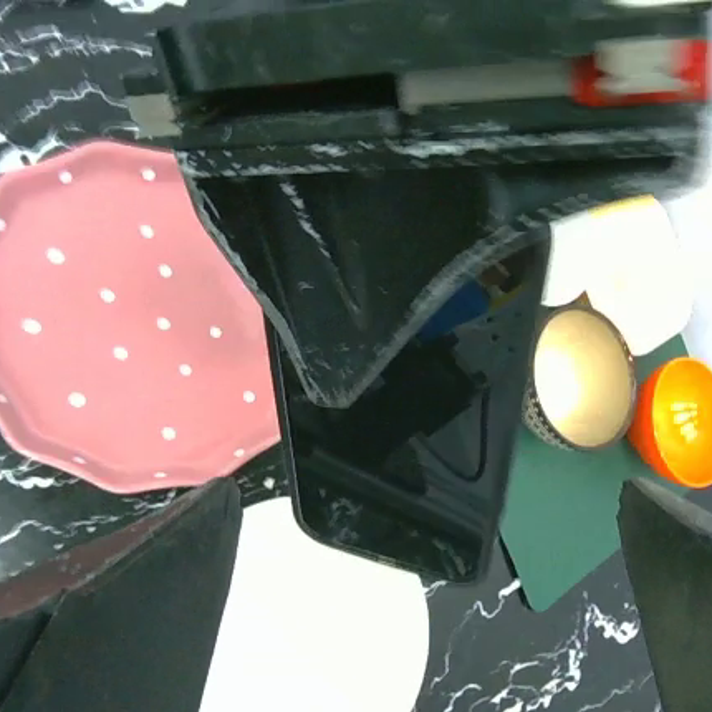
Prompt: How far is the black smartphone near (398, 472) from the end of the gripper fingers?
Response: 2.2 in

